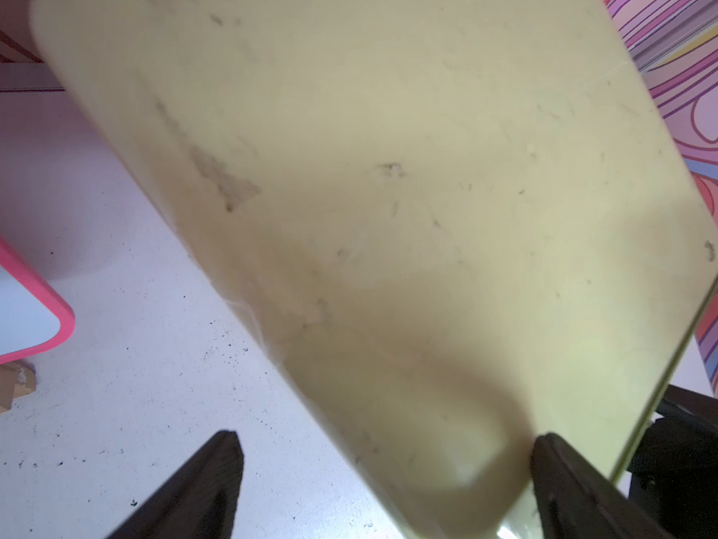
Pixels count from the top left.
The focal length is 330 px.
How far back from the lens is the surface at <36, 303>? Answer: 19 centimetres
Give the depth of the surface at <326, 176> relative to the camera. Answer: 9 centimetres
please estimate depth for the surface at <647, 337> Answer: 12 centimetres
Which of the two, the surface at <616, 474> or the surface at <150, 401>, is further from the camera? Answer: the surface at <150, 401>
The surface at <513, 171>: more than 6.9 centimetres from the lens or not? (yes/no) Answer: yes
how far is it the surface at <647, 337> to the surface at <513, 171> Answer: 9 centimetres
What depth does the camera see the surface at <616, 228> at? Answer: 12 centimetres
